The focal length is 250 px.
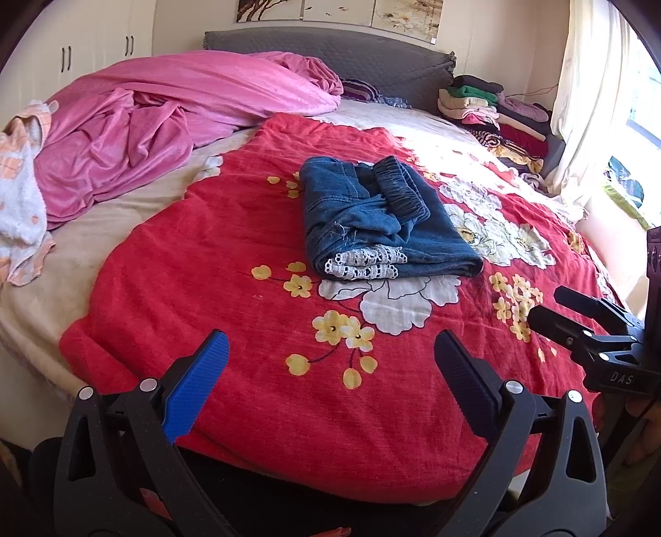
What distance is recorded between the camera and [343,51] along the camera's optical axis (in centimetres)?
152.4

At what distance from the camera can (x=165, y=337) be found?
15.3 cm

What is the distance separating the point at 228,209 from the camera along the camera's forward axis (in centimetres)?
29.2

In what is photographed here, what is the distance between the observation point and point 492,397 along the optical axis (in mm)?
61

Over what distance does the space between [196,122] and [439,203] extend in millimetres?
561

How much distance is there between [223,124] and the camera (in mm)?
557

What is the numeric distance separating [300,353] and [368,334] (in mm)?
56

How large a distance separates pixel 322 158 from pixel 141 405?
33.2 cm

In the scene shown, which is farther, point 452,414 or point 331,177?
point 331,177

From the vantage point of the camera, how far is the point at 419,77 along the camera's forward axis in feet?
5.23

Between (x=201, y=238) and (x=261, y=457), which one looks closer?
(x=261, y=457)

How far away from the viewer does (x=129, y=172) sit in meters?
0.34

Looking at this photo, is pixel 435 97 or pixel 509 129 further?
pixel 435 97

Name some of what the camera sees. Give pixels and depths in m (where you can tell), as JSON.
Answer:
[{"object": "crumpled pink blanket", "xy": [165, 111], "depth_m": 0.383}, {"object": "grey headboard", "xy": [331, 49], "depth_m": 1.519}, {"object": "orange-white towel", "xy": [20, 185]}, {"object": "curtained window", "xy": [599, 103]}, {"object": "red floral blanket", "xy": [255, 314], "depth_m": 0.188}]

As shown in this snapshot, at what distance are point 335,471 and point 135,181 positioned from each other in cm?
49.7

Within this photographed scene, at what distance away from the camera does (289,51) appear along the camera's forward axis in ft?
5.00

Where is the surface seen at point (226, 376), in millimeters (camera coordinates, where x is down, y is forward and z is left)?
(75, 148, 69)

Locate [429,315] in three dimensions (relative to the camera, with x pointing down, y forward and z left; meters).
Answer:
(0.046, 0.209, -0.087)
